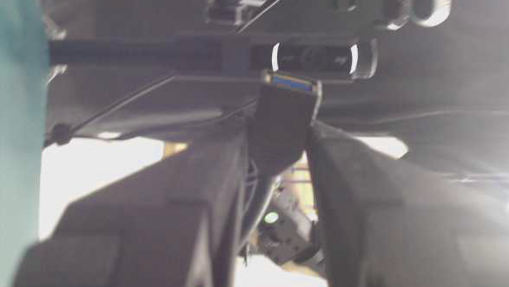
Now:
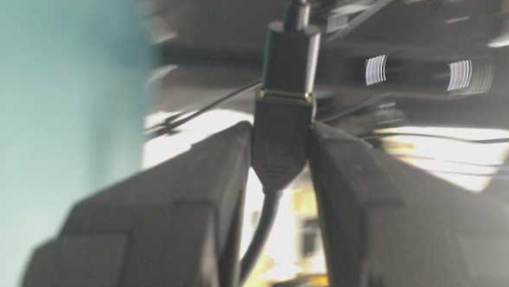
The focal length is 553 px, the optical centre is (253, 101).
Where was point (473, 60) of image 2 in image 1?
[359, 45]
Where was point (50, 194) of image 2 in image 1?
out of view
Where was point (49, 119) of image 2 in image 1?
out of view
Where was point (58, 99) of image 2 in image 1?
out of view
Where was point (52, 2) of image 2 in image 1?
out of view
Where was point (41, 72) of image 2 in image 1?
out of view
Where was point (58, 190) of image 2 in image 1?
out of view
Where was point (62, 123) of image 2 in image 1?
out of view
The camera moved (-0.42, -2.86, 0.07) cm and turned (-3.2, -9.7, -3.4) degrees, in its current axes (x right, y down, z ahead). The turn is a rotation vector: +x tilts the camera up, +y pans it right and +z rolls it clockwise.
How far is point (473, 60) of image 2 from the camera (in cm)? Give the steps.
Same point in image 1: (359, 45)
Lens distortion: small
Corrected for the turn = (359, 45) rotated by (3.2, 9.7, 3.4) degrees = (466, 20)
Disparity in y = 20 − 60 = -40 px
Pixels from centre = 20 − 101 = -81 px
Depth = (focal length × move down − pixels from centre × move ahead) / disparity = (553 × (-2.86) − (-81) × 0.07) / (-40) = (-1581.58 − (-5.67)) / (-40) = -1575.91 / (-40) = 39.4 cm
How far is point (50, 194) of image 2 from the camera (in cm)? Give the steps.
Same point in image 1: out of view, so can't triangulate
Depth ≈ 31.8 cm
